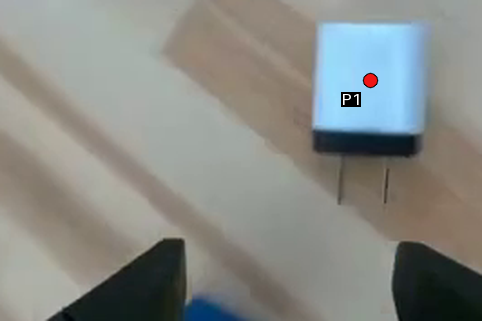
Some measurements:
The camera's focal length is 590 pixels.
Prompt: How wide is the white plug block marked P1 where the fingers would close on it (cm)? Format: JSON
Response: {"value_cm": 2.9}

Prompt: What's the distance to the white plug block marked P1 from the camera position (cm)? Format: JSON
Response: {"value_cm": 15.0}

